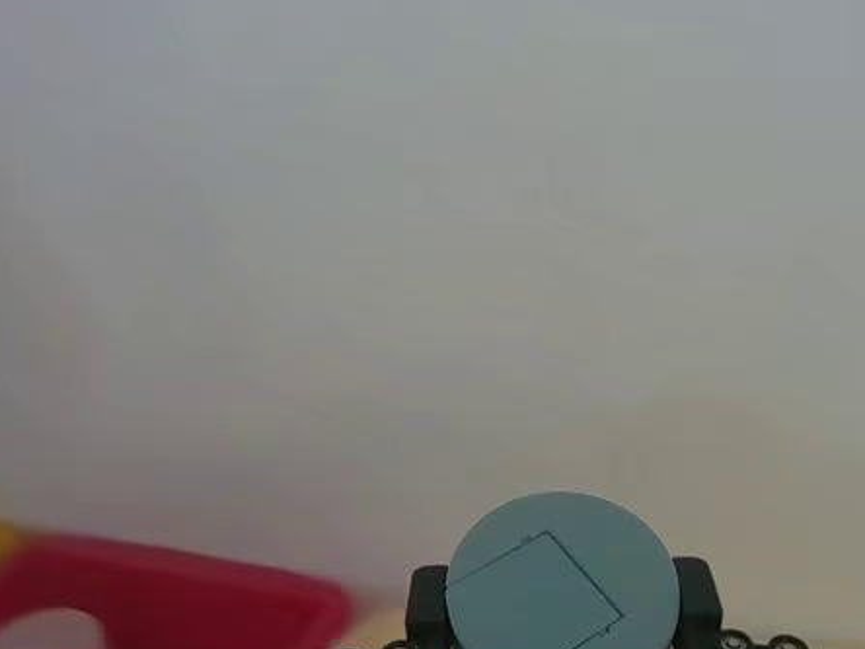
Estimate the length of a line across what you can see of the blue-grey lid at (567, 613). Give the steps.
Real span ≈ 4.7 cm
Endpoints: (449, 613), (678, 613)
Apparent span = 678 − 449 = 229 px
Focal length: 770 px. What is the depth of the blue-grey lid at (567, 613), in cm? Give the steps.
Distance = focal length × real span ÷ apparent span = 770 × 4.7 ÷ 229 = 15.8 cm
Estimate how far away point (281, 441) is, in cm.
34.4
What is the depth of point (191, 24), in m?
0.264
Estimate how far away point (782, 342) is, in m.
0.274
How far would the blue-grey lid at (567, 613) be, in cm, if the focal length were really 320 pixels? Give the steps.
Distance = focal length × real span ÷ apparent span = 320 × 4.7 ÷ 229 = 6.6 cm
